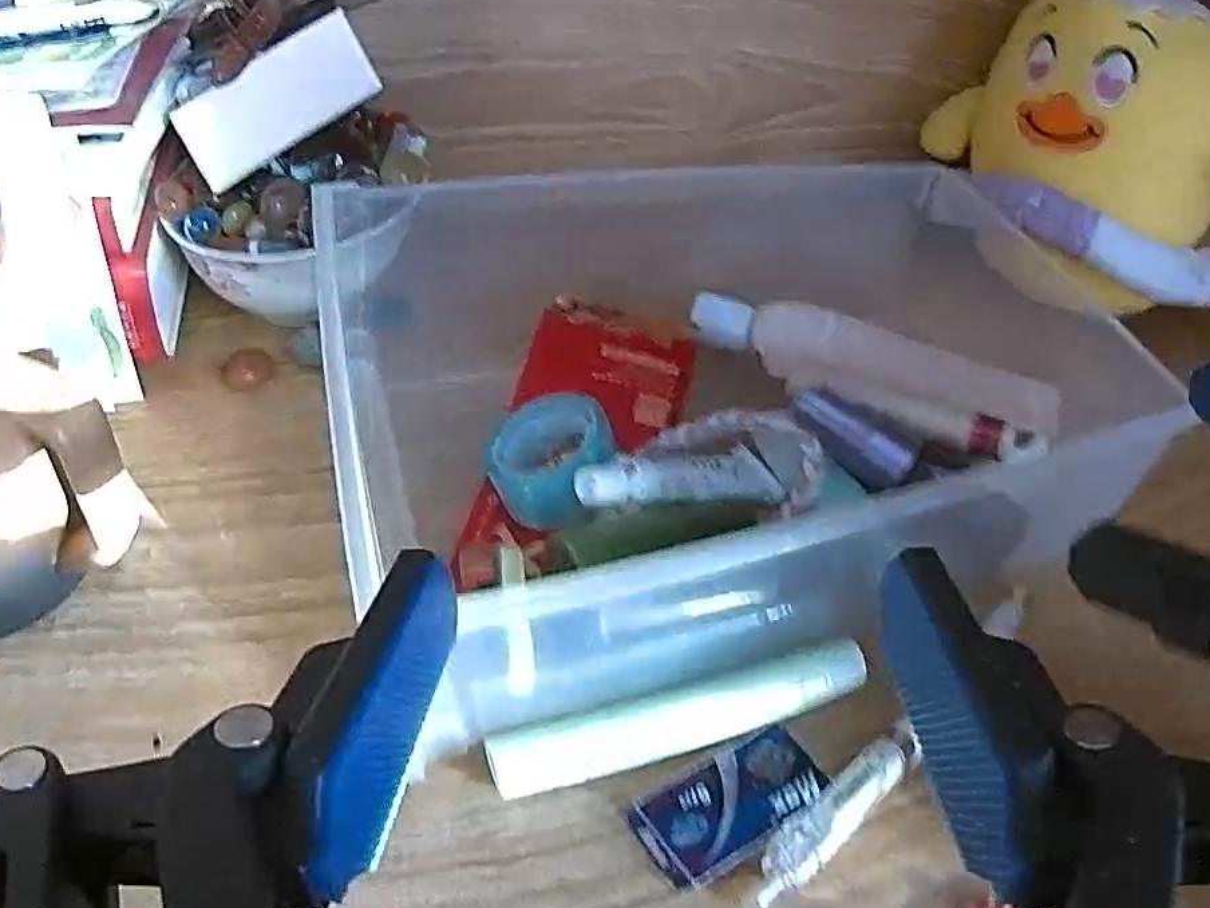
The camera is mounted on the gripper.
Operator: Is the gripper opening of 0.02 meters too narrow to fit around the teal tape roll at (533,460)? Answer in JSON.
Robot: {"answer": true}
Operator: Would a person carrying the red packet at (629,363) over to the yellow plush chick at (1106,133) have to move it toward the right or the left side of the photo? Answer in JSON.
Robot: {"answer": "right"}
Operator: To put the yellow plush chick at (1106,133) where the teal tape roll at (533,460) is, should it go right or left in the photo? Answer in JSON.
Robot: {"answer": "left"}
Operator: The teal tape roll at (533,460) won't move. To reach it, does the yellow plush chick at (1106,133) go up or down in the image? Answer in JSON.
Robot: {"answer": "down"}
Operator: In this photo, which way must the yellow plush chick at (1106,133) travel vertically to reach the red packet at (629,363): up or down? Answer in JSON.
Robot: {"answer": "down"}
